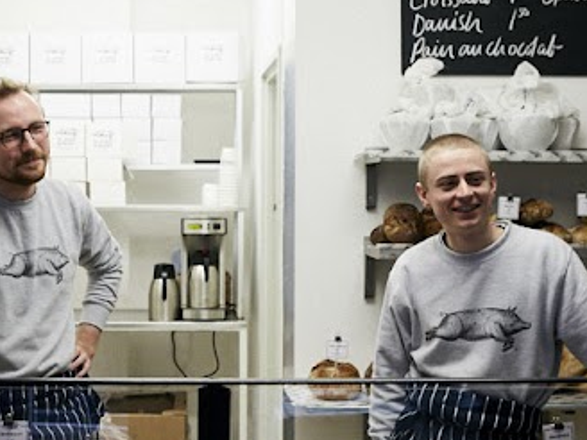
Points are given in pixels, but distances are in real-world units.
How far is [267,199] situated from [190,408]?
3954 millimetres

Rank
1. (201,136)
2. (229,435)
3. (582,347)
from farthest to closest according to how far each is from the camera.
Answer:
(201,136)
(582,347)
(229,435)

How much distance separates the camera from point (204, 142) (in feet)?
22.9

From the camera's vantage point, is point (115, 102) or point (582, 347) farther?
point (115, 102)

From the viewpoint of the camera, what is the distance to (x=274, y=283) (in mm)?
5570

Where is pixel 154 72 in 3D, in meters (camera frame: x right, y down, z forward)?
(-0.70, -0.74, 6.13)

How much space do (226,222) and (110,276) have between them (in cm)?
319

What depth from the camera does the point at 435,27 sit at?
450 centimetres

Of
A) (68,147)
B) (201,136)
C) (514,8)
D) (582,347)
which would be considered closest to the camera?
(582,347)

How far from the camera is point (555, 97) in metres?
4.37

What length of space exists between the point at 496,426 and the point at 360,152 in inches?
89.4

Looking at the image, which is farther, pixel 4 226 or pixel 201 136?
pixel 201 136

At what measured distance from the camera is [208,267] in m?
6.10

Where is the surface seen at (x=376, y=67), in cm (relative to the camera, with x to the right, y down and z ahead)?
(30, -56, 450)

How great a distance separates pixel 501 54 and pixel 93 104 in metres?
2.35

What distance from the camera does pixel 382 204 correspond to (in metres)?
4.55

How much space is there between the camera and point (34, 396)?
6.58 feet

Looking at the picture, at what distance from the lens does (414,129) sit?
423cm

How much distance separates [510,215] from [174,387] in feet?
8.48

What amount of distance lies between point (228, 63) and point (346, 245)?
1914 mm

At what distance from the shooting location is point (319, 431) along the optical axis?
12.6ft

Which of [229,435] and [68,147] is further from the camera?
[68,147]

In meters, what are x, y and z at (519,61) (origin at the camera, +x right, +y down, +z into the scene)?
(0.82, -0.57, 4.53)
